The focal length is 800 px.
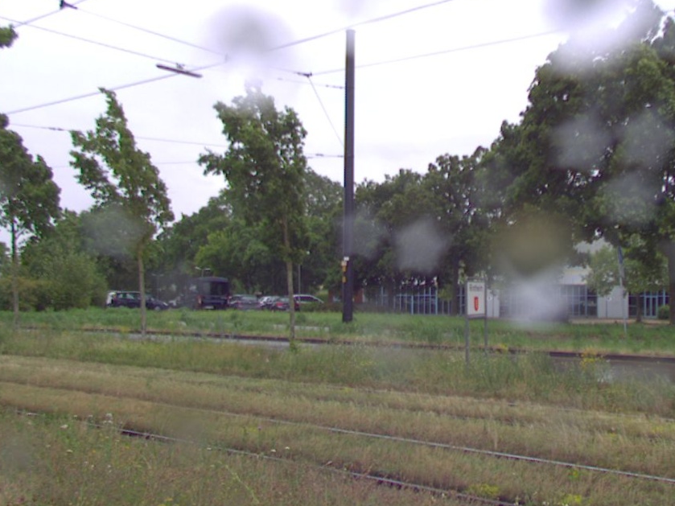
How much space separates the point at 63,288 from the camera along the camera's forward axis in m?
45.7

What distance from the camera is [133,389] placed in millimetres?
12149

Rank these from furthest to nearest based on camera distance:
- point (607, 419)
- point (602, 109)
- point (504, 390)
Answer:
point (602, 109)
point (504, 390)
point (607, 419)

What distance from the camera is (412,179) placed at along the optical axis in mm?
53050

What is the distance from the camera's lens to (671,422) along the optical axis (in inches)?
336

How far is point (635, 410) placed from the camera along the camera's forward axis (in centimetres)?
977

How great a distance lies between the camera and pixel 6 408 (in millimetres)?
9988

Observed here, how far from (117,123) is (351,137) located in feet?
38.5

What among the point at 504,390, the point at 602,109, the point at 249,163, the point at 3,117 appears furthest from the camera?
the point at 602,109

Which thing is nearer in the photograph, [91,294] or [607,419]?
[607,419]

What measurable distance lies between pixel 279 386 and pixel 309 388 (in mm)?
476

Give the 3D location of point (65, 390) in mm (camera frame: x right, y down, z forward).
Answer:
(-4135, 2056, 12517)

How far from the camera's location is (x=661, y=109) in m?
26.2

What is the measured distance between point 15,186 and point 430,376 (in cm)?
1679

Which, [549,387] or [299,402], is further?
[549,387]

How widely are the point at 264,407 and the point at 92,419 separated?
2.03m

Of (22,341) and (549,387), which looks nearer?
(549,387)

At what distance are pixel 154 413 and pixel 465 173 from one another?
1464 inches

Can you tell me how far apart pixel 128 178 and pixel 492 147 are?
23359mm

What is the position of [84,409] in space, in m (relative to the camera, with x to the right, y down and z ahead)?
(-3.11, 1.88, 10.10)

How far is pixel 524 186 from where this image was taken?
1309 inches

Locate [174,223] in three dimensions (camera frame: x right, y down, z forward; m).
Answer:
(-4.31, -0.76, 21.92)

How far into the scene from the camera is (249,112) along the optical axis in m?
17.7
